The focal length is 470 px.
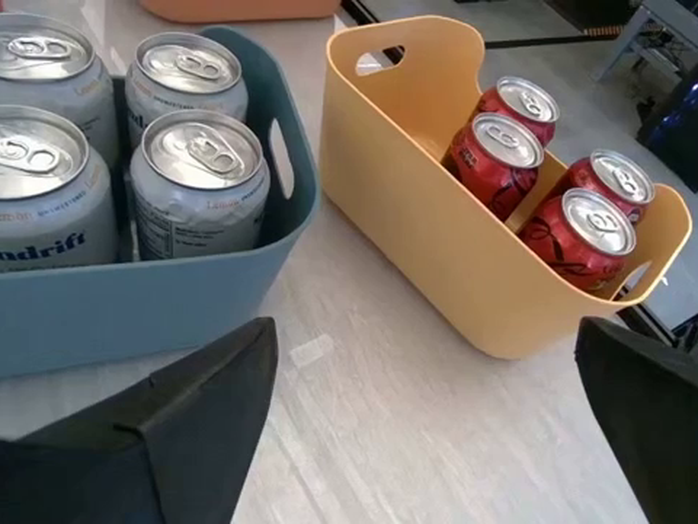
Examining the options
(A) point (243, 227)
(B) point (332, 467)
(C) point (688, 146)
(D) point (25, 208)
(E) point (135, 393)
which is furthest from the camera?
(C) point (688, 146)

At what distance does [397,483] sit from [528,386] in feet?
0.436

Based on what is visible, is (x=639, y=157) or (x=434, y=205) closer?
(x=434, y=205)

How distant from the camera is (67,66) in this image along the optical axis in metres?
0.231

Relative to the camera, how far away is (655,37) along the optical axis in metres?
2.968

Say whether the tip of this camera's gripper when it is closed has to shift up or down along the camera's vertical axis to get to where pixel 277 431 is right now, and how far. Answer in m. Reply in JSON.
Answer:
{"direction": "down", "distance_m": 0.084}

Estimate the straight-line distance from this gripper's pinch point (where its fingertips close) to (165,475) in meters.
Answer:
0.063

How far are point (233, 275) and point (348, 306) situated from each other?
153mm

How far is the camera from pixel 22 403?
0.266 meters

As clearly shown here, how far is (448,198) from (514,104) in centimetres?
11.5

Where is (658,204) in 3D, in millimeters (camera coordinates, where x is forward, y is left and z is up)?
(346, -241, 45)

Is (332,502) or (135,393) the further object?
(332,502)

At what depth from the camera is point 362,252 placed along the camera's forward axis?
1.277 ft

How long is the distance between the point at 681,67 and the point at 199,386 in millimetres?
3756

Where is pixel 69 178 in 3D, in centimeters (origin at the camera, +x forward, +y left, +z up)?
(19.1, 10.7, 3.2)

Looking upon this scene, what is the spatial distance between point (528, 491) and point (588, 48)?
3.696 m

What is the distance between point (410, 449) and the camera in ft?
0.996

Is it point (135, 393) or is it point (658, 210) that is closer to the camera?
point (135, 393)

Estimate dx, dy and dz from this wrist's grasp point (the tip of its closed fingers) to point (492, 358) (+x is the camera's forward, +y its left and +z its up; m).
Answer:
(0.253, -0.092, -0.057)

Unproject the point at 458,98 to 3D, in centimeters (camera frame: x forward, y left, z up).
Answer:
(45.2, -10.8, 16.0)

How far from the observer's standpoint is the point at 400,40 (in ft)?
1.300

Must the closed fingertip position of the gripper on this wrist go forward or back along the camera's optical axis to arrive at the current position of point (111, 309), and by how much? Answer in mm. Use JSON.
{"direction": "forward", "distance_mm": 100}

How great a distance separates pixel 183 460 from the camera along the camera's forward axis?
69 mm

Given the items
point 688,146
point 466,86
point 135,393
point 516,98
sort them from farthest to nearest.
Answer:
1. point 688,146
2. point 466,86
3. point 516,98
4. point 135,393

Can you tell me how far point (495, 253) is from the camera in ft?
0.934

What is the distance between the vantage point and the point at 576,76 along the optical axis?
2.874m

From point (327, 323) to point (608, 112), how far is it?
3.017m
